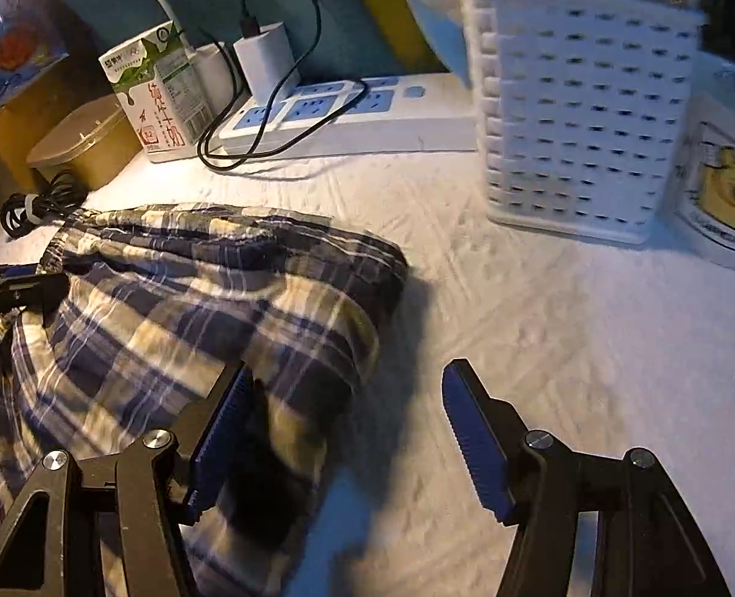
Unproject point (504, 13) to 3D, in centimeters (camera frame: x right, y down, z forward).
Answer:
(4.8, -9.3, 9.2)

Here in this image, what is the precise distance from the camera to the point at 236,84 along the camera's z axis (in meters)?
0.277

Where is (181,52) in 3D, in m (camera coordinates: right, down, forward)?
(-0.146, -0.192, 0.221)

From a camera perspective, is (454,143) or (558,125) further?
(454,143)

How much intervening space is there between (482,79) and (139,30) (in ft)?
1.083

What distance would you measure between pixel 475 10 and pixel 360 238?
0.100 meters

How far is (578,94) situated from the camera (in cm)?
10.6

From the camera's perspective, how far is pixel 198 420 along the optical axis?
0.271 ft

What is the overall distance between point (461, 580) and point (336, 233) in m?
0.142

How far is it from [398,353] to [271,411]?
0.060 m

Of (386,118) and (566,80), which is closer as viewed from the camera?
(566,80)

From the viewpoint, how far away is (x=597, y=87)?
0.100m

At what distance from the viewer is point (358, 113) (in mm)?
215

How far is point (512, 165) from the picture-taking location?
0.146 m

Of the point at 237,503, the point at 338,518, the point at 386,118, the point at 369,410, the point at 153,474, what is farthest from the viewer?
the point at 386,118

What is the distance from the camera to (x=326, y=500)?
122 millimetres

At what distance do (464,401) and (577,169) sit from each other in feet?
0.353

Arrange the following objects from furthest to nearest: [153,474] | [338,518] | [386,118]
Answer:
[386,118] > [338,518] > [153,474]

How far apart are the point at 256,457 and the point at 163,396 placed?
4.3 centimetres

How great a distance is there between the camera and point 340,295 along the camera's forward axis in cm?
13.1

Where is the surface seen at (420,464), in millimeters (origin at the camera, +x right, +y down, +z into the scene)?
(19, 59, 124)

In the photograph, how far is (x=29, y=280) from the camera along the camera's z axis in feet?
0.503

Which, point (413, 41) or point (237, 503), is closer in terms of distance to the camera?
point (237, 503)
